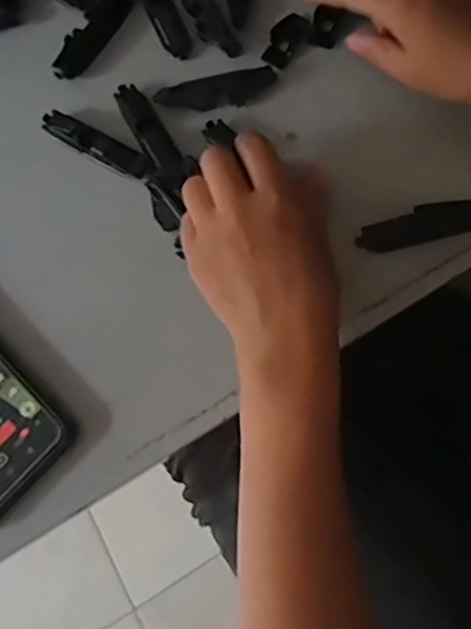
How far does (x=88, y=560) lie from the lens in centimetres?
95.9

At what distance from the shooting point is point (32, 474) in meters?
0.393

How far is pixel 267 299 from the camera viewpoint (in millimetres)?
329

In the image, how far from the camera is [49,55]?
44.5 cm

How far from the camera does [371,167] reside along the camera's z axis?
0.384 meters

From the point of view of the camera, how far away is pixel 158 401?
436 millimetres

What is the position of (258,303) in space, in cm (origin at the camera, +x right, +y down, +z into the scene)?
(1.3, -0.7, 32.9)

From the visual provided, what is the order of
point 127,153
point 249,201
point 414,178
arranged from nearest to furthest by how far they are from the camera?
point 249,201
point 414,178
point 127,153

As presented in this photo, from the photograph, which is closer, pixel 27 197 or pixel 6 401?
pixel 6 401

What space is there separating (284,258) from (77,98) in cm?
20.9

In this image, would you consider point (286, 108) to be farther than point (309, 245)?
Yes

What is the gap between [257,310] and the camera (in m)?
0.329

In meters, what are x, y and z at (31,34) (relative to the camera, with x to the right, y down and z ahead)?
(-0.145, -0.203, 0.451)

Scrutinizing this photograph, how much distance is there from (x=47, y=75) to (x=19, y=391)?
0.708 ft

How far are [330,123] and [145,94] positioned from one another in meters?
0.130

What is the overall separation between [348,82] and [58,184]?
21.7 centimetres

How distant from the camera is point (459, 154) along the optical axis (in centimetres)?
37.0

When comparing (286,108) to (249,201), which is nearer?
(249,201)

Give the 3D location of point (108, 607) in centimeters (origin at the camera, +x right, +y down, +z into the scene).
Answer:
(-16.4, 38.7, 94.8)

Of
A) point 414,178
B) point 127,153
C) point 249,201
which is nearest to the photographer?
point 249,201

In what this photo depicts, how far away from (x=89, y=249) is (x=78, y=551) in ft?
2.058

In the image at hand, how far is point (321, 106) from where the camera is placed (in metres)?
0.401

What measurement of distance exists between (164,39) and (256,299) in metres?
0.217
